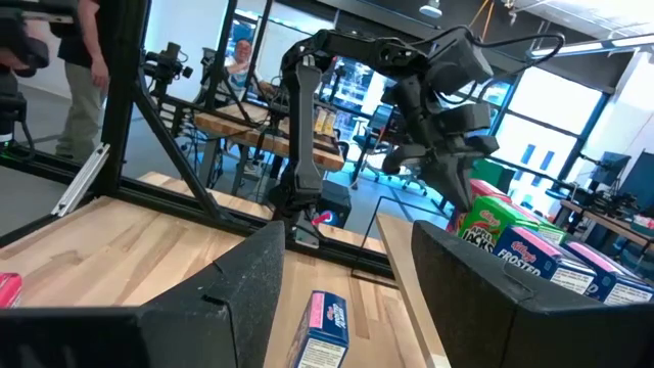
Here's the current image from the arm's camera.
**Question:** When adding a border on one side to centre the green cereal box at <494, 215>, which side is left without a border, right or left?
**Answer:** Left.

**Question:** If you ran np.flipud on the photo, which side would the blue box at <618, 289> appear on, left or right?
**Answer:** Right.

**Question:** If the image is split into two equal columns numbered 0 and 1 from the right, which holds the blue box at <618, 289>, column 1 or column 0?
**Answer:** Column 0.

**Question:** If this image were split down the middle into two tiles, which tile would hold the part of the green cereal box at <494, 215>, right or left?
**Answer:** Right.

